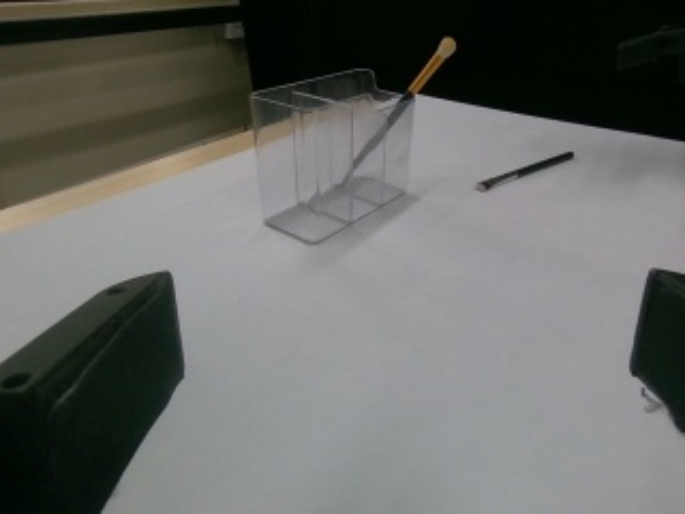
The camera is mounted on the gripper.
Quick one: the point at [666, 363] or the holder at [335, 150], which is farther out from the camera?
holder at [335, 150]

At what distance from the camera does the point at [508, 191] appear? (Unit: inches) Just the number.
17

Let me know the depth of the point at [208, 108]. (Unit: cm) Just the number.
176

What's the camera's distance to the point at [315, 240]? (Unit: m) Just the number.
0.34

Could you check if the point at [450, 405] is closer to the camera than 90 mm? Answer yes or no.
no

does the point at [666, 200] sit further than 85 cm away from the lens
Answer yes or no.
no

